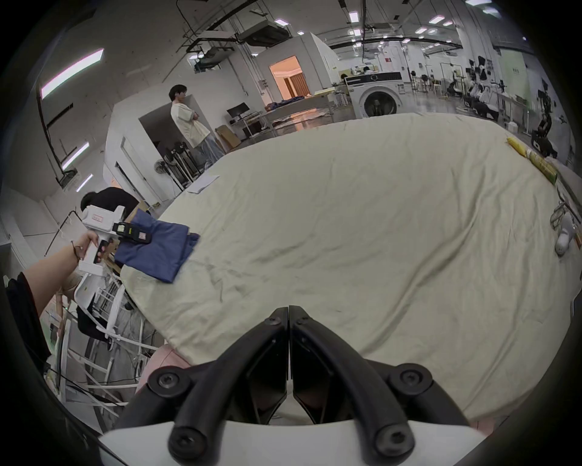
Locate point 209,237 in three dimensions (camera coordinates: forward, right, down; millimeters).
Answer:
(434, -221, 12)

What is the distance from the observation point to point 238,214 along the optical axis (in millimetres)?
456

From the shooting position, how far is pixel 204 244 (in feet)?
1.39

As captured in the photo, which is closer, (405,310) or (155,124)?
(405,310)

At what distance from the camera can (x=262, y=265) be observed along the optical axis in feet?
1.00

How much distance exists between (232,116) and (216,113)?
0.56 meters

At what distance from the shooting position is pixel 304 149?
2.103 ft

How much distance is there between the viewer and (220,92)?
13.745 feet

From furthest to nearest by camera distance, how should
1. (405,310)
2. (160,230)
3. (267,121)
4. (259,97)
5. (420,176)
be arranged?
1. (259,97)
2. (267,121)
3. (160,230)
4. (420,176)
5. (405,310)

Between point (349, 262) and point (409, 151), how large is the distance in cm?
39.7

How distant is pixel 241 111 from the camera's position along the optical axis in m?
4.60

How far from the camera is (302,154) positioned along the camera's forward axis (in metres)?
0.60

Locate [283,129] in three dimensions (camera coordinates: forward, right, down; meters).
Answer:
(4.940, -0.263, -3.379)

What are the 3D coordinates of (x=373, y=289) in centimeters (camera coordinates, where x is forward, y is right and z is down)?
(20.6, 10.9, 7.5)

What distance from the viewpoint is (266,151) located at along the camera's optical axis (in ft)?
2.66

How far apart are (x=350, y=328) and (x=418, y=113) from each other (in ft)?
3.41

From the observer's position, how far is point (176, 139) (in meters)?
4.69

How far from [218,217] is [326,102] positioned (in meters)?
1.65

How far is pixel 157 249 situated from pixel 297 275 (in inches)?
16.67

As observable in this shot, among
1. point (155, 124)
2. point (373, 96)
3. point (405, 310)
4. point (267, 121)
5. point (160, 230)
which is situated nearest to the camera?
point (405, 310)

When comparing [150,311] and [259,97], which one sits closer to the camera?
[150,311]

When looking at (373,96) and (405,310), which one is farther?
(373,96)

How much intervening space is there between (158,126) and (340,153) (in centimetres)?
691.8
